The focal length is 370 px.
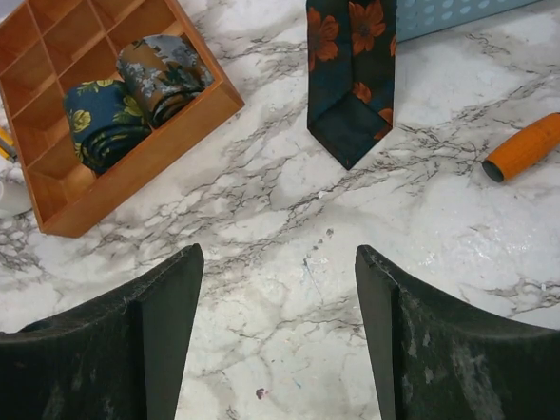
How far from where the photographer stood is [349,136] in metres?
0.338

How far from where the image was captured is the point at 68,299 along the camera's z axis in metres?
0.436

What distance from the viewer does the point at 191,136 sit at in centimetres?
40.3

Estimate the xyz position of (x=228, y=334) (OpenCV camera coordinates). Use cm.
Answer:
(-4.8, 11.7, 35.3)

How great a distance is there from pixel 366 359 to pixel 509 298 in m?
0.120

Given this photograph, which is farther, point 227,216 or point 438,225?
point 227,216

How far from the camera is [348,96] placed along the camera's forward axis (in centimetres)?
32.8

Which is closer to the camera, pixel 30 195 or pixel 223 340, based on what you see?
pixel 223 340

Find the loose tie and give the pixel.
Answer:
[350,61]

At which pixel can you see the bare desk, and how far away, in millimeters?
(269,203), 368 millimeters

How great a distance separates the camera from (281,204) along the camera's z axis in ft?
1.189

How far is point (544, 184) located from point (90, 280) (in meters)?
0.459

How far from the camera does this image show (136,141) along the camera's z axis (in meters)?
0.389

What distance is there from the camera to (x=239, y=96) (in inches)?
15.41

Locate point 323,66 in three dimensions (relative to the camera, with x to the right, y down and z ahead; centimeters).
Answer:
(3.8, -12.3, 31.6)

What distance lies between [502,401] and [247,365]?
316 mm

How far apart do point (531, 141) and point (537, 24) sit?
4.71 inches

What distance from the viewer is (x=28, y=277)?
468 mm

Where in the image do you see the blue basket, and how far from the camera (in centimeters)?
(478, 5), 30.8 centimeters

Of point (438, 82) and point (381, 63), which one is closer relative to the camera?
point (381, 63)
